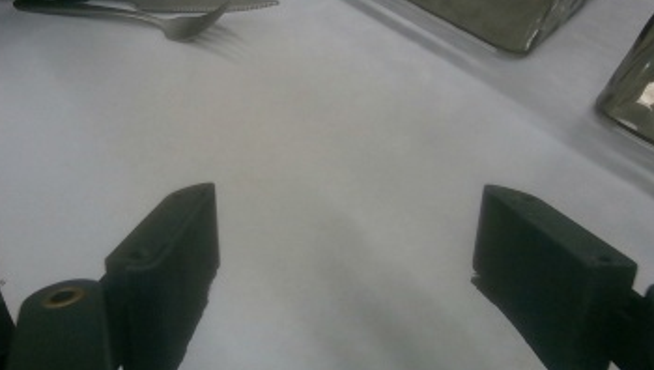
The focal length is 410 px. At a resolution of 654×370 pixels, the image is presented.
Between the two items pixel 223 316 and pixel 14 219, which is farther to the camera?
pixel 14 219

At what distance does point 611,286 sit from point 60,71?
0.288 m

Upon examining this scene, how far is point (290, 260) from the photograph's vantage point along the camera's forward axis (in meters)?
0.170

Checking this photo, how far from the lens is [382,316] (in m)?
0.156

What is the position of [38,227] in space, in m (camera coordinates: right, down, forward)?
(-0.137, 0.020, 0.186)

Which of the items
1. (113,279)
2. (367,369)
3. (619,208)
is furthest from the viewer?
(619,208)

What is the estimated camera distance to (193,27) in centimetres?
25.2

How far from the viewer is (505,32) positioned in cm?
21.1

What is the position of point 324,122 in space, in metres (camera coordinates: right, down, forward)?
(-0.002, -0.032, 0.207)

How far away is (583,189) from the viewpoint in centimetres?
17.8

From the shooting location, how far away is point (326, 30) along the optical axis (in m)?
0.243

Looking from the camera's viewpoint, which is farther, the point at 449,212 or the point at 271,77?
the point at 271,77

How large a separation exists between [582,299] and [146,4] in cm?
29.7

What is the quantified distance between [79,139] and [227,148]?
0.277 ft

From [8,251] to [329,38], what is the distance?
0.652 feet

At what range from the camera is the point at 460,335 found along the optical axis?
15.1 cm

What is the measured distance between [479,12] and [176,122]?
17.0 cm

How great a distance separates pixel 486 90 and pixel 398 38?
59 millimetres

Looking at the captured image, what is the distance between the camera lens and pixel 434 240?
0.559ft

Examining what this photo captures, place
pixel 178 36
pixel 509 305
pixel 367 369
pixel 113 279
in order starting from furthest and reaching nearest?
pixel 178 36, pixel 367 369, pixel 509 305, pixel 113 279

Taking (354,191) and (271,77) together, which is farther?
(271,77)

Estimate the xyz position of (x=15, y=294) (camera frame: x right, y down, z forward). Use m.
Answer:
(-0.135, 0.047, 0.169)

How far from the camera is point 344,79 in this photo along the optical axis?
0.221 meters
